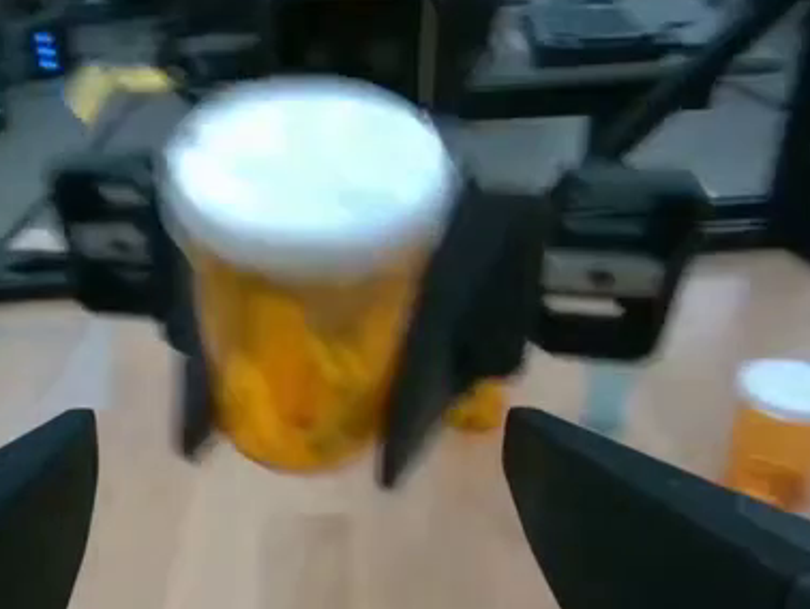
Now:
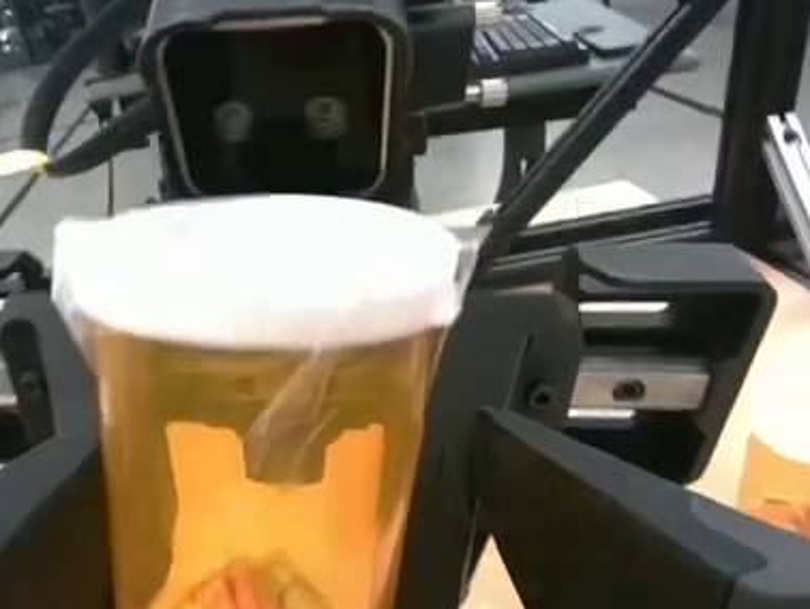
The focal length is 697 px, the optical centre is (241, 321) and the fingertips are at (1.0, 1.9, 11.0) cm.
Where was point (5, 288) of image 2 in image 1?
[139, 178]
